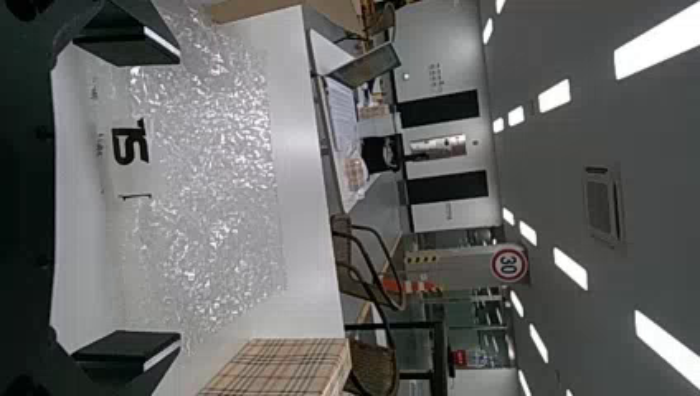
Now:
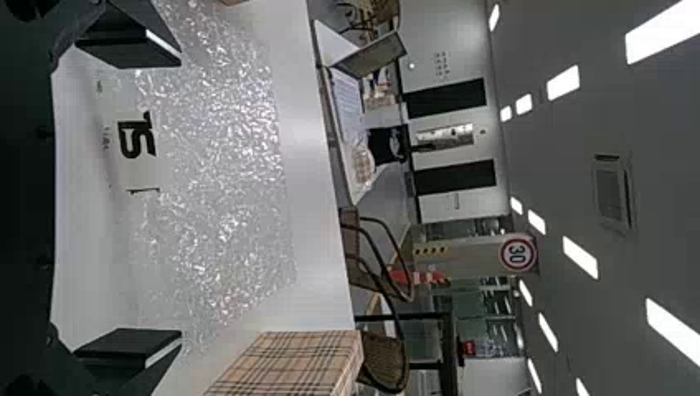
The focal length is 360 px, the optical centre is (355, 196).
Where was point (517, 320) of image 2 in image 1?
[508, 331]
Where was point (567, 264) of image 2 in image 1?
[557, 276]
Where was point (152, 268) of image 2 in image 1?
[142, 273]
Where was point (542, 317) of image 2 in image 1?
[533, 328]
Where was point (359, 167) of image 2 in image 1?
[351, 175]
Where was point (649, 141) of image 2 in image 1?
[637, 154]
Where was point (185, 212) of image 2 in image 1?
[177, 218]
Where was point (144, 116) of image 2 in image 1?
[138, 123]
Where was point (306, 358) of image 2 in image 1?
[293, 366]
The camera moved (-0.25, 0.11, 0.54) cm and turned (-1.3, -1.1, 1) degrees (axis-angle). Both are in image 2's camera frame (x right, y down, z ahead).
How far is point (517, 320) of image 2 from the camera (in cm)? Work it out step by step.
Match in image 1: (508, 331)
Lens distortion: small
Corrected for the turn = (508, 331) rotated by (1.3, 1.1, -1) degrees = (517, 320)
Disparity in x = 517 - 517 = 0 px, too small to triangulate
Estimated depth ≈ 1016.0 cm
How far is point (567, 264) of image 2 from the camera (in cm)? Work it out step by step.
Match in image 1: (557, 276)
Lens distortion: small
Corrected for the turn = (557, 276) rotated by (1.3, 1.1, -1) degrees = (567, 265)
Disparity in y = 265 - 264 = 1 px, too small to triangulate
Estimated depth ≈ 560.3 cm
